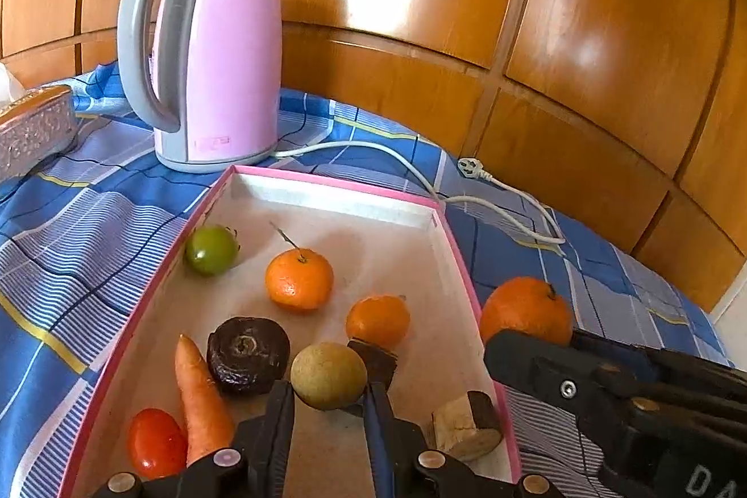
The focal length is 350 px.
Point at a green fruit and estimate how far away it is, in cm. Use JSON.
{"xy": [210, 250], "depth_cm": 20.3}
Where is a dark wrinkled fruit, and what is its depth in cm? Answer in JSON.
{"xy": [248, 355], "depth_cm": 15.7}
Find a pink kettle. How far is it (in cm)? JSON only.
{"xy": [210, 56], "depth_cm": 24.1}
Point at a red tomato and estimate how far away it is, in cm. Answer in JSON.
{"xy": [156, 443], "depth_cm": 11.8}
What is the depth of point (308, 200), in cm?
29.3
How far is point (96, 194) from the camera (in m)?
0.275
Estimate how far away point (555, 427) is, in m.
0.184
